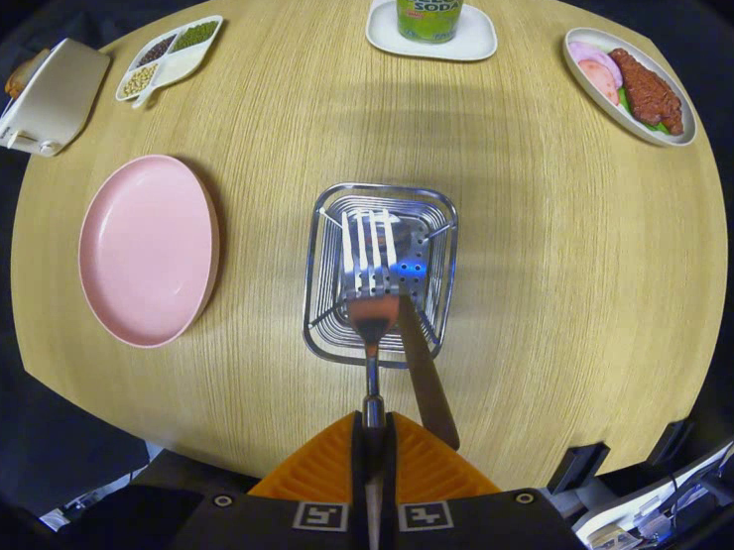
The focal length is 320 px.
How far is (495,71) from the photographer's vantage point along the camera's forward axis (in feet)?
0.812

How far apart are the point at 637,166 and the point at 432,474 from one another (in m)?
0.364

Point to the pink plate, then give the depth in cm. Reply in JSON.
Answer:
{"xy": [149, 249], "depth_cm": 28.3}

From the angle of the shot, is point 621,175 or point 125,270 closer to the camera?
point 621,175

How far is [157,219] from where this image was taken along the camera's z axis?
0.279 metres

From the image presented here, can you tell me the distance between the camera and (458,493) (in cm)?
7.1

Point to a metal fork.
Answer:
(368, 253)

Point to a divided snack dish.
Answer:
(170,57)

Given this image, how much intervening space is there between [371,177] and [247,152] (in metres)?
0.124

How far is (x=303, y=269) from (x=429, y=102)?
209 millimetres

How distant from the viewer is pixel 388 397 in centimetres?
26.7

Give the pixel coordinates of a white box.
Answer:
[55,98]

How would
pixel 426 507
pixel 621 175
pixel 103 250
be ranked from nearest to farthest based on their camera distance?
pixel 426 507 → pixel 621 175 → pixel 103 250

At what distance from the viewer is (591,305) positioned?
24.3cm

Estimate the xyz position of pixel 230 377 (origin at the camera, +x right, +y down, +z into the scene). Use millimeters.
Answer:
(-135, 114, 286)

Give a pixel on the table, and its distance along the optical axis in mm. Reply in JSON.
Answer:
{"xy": [555, 243], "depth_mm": 247}

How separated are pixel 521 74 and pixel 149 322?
487mm

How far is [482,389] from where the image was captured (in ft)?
0.844

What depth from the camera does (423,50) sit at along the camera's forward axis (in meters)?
0.251

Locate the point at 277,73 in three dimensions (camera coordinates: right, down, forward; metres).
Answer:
(-0.096, -0.244, 0.270)

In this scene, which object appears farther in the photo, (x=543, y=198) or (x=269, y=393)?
(x=269, y=393)

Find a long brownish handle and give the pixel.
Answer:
(427, 374)

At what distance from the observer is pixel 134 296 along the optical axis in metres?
0.287
